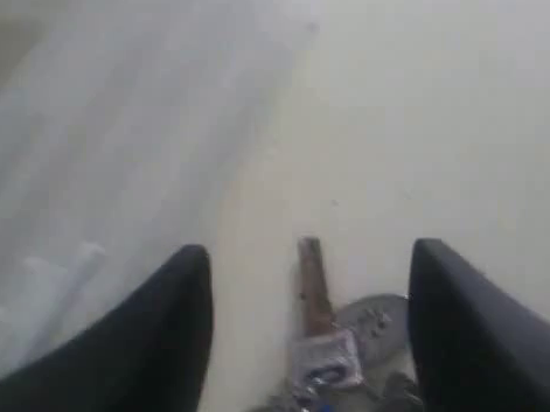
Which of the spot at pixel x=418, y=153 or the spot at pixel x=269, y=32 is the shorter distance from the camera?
The spot at pixel x=418, y=153 and the spot at pixel x=269, y=32 differ in depth, and the closer of them is the spot at pixel x=418, y=153.
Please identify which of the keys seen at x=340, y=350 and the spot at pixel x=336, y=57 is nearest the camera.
Of the keys seen at x=340, y=350 and the spot at pixel x=336, y=57, the camera is closer to the keys seen at x=340, y=350.
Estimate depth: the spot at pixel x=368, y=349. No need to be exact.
The depth at the spot at pixel x=368, y=349 is 205 mm.
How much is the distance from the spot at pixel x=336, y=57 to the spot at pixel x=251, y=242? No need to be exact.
The segment joining the spot at pixel x=336, y=57 and the spot at pixel x=251, y=242 has a length of 97 mm.
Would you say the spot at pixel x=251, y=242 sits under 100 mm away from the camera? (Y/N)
N
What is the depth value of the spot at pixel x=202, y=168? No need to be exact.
Looking through the camera, the spot at pixel x=202, y=168 is about 267 mm away.
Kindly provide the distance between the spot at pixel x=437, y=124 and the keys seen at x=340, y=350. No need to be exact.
A string stretched from the spot at pixel x=437, y=124 to the keys seen at x=340, y=350 would measure 98 mm.
